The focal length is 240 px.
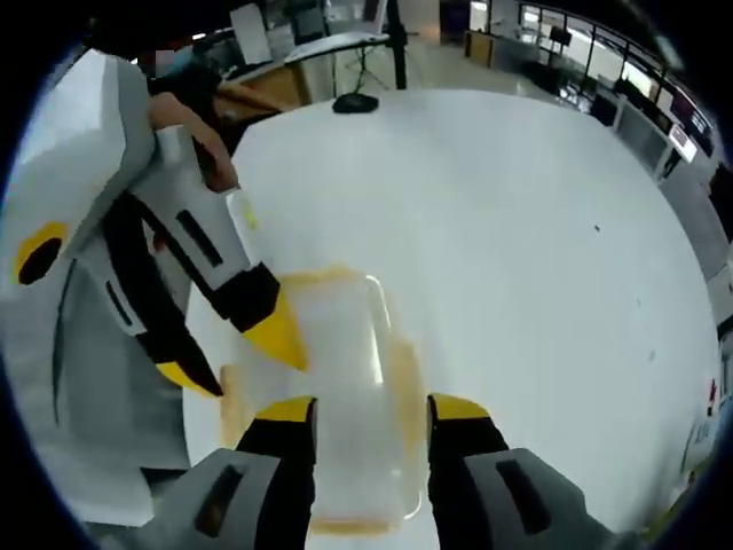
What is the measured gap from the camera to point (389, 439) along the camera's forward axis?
0.173 meters

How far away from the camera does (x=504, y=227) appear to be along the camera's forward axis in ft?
0.826

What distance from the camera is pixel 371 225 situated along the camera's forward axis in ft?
0.886

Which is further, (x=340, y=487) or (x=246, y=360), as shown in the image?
(x=246, y=360)

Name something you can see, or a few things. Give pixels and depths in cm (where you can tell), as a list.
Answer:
- clear plastic food container (349, 343)
- white table (517, 253): 23.5 cm

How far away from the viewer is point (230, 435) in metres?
0.181

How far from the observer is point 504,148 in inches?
12.77

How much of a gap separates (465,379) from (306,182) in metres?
0.316

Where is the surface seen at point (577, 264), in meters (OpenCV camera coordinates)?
(0.258, -0.021, 0.219)

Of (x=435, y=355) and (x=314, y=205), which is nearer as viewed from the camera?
(x=435, y=355)

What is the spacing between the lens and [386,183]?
0.300m

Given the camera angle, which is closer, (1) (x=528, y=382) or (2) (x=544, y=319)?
(1) (x=528, y=382)

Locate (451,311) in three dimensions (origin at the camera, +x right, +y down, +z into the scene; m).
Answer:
(0.076, 0.028, 0.217)

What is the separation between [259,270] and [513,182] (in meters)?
0.346

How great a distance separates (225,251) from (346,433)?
177 millimetres

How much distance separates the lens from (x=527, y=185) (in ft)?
0.924

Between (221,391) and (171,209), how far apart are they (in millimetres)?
124

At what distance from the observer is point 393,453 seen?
16.7 cm
